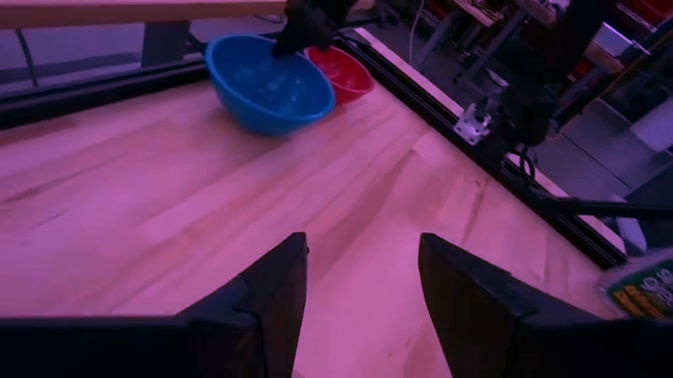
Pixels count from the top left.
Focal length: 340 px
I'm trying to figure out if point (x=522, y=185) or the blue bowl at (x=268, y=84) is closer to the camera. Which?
blue bowl at (x=268, y=84)

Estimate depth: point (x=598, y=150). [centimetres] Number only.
386.0

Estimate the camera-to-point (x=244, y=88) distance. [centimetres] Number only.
43.0

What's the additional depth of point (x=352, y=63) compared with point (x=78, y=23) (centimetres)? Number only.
18.7

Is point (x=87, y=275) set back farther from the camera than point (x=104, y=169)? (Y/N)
N

